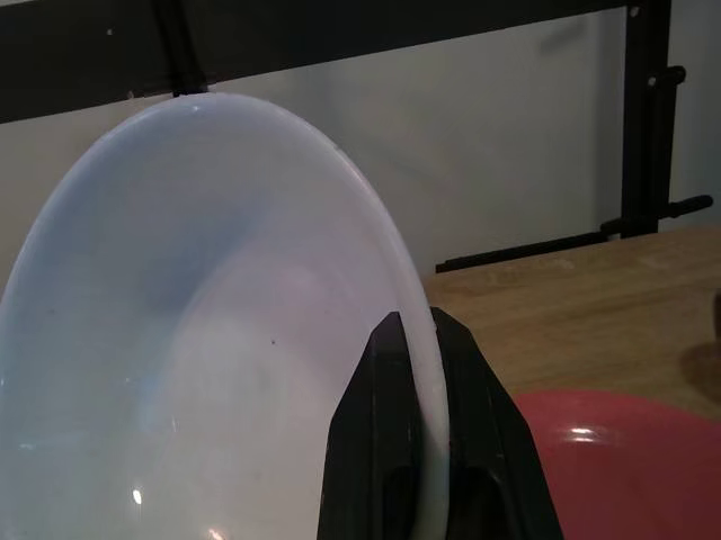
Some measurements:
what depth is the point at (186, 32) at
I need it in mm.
Somewhere near 756 mm.
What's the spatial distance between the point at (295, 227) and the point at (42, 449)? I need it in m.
They're about 0.103 m apart.
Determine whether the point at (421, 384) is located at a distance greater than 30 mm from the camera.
Yes.
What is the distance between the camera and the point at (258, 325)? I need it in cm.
It's roughly 13.5 cm from the lens.
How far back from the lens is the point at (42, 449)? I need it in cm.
Depth: 13.7 cm.
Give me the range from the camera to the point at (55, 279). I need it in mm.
140 mm or so.
